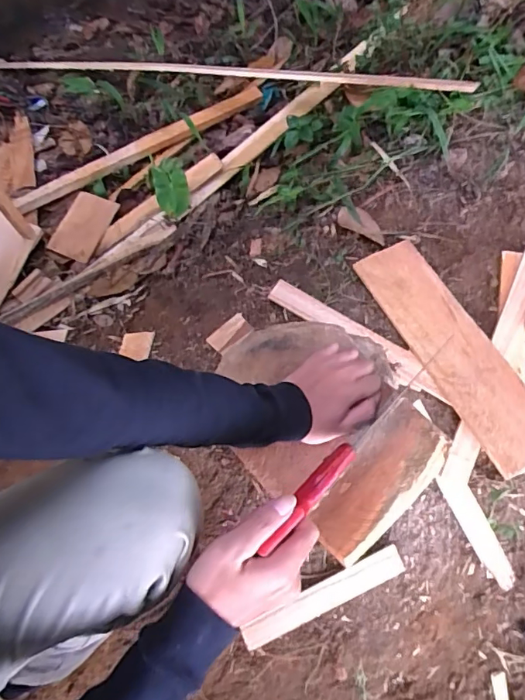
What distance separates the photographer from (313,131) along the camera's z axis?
3.341 ft

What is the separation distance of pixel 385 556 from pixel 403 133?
71.6 cm

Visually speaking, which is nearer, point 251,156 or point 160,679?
point 160,679

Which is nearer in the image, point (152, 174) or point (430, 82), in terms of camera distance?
point (430, 82)

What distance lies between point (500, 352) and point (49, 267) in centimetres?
88.5

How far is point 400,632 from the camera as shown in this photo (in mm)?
723

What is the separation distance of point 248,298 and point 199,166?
36.7 cm

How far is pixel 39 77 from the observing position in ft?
4.346

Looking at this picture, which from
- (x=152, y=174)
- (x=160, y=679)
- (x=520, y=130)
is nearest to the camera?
(x=160, y=679)

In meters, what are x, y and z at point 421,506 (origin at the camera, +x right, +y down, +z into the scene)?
(0.232, 0.228, 0.733)

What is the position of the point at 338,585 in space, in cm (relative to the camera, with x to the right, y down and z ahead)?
(10.8, 33.3, 70.8)

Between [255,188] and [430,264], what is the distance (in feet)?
1.352

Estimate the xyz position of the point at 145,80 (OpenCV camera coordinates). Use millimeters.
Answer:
(-289, -665, 1236)

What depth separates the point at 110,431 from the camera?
369mm

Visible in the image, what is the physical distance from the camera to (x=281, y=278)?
861 mm

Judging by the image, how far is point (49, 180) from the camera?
1159 millimetres

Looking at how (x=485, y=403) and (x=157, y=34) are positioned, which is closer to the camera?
(x=485, y=403)

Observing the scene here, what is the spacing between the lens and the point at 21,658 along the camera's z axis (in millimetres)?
446

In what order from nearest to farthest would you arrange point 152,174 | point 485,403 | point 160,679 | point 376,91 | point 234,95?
1. point 160,679
2. point 485,403
3. point 376,91
4. point 152,174
5. point 234,95

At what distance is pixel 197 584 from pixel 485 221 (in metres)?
0.733

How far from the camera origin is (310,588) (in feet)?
2.330

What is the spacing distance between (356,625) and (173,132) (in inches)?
41.31

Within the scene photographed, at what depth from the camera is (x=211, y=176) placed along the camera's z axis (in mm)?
1054
